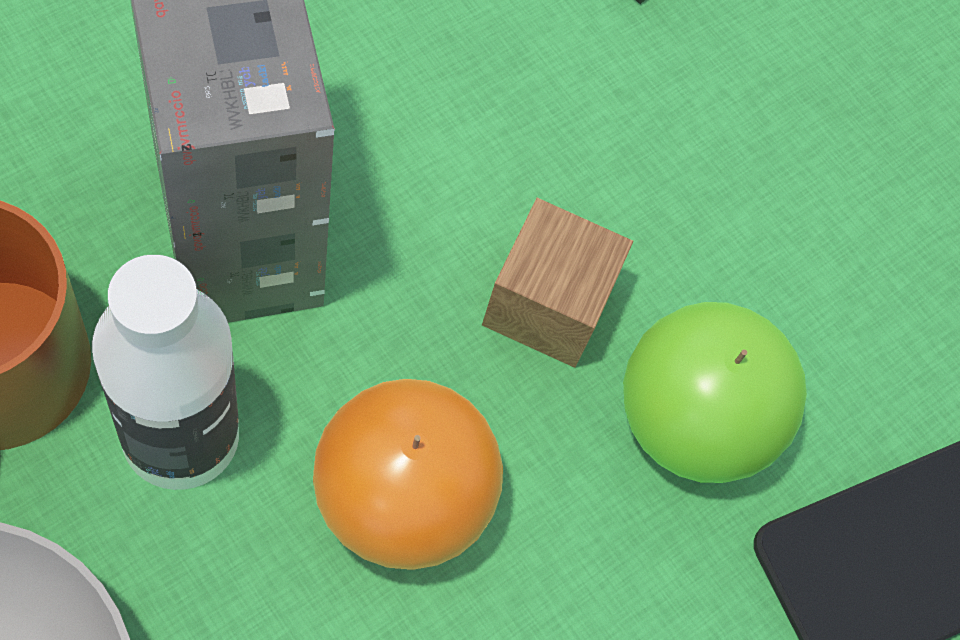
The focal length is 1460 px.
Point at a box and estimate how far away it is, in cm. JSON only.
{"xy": [240, 148], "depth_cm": 52.2}
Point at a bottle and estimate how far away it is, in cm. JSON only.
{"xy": [167, 374], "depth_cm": 52.3}
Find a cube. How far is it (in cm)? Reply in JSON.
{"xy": [556, 282], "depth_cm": 63.7}
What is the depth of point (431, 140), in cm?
71.3
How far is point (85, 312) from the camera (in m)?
0.655
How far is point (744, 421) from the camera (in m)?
0.601
